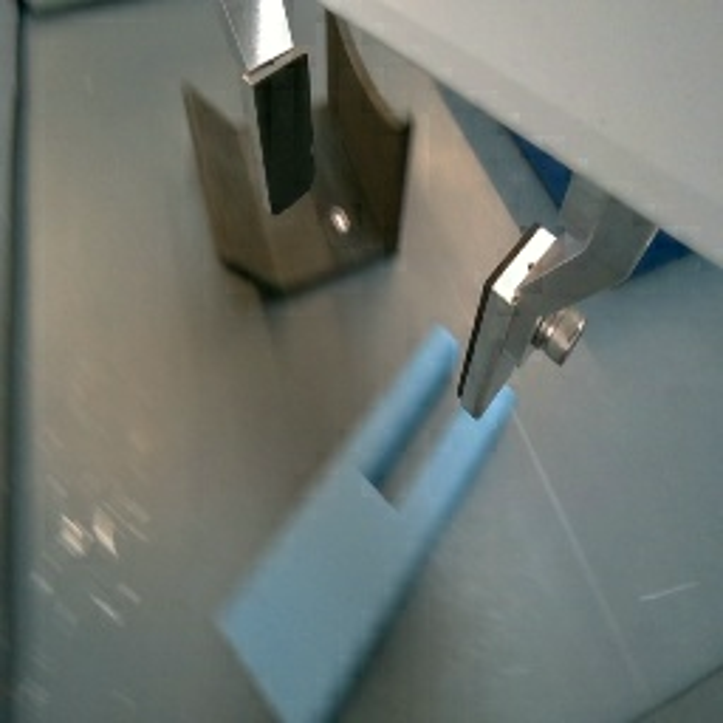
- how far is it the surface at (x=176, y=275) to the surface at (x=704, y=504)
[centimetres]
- 30 centimetres.
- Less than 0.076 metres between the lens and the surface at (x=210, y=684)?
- No.
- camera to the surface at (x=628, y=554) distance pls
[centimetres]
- 21 centimetres.
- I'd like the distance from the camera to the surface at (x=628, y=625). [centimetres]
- 20 centimetres.
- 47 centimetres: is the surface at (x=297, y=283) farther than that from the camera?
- No.
